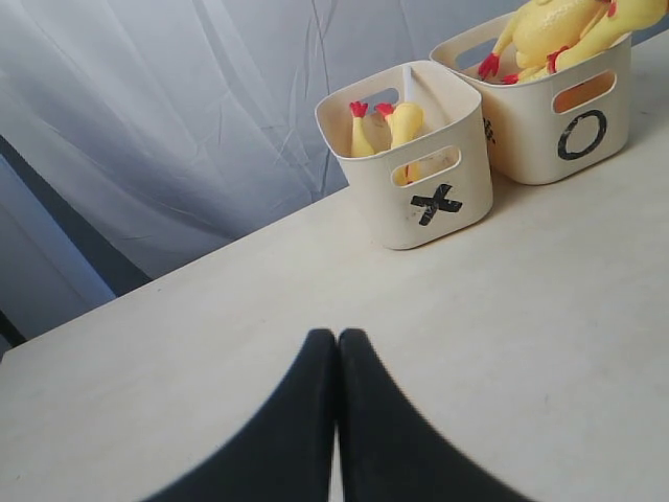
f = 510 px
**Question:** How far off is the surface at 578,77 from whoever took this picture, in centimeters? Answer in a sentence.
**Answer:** From the viewpoint of this photo, the surface at 578,77 is 54.9 centimeters away.

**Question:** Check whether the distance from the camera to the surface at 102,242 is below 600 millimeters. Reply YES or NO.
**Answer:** NO

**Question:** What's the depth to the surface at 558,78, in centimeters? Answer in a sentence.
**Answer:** From where the picture was taken, the surface at 558,78 is about 54.7 centimeters away.

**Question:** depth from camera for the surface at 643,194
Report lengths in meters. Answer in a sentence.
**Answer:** The surface at 643,194 appears at a camera distance of 0.579 meters.

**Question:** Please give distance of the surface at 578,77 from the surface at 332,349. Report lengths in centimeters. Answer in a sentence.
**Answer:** The 3D distance between the surface at 578,77 and the surface at 332,349 comes to 54.7 centimeters.

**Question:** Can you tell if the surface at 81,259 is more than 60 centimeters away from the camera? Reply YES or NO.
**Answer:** YES

